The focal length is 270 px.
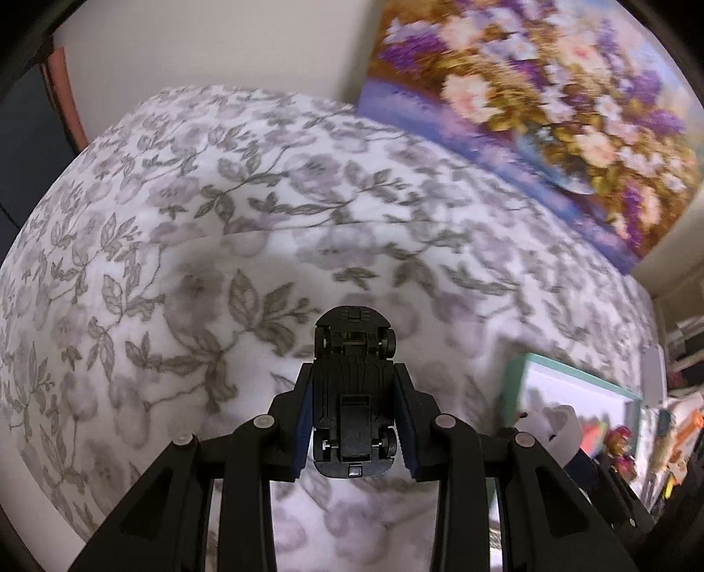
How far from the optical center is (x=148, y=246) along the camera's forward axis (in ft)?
0.679

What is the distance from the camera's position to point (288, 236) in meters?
0.223

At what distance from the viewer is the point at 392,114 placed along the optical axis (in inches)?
12.81

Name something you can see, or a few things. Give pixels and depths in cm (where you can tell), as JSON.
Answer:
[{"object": "flower painting", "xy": [550, 109]}, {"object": "black toy car", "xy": [353, 391], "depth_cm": 10.2}, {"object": "box", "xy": [584, 379]}, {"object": "floral blanket", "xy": [220, 246], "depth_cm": 21.1}]

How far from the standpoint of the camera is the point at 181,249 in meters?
0.209

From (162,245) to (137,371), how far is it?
0.392ft

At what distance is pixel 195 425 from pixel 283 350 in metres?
0.092

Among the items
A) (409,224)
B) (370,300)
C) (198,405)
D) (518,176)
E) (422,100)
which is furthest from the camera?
(518,176)

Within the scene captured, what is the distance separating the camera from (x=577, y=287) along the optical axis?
0.907 feet

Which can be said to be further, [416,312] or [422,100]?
[422,100]

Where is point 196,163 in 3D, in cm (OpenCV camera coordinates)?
(-19.1, -17.2, 26.2)

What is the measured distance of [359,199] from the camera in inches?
10.51

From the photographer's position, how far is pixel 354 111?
34.7cm

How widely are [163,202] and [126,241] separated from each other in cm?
6.1

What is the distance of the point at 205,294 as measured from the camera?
20.2 centimetres

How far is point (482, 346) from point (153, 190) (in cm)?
39.4

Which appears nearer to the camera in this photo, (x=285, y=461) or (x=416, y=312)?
(x=285, y=461)

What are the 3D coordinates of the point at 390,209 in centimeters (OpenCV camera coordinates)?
(4.1, -9.6, 26.6)
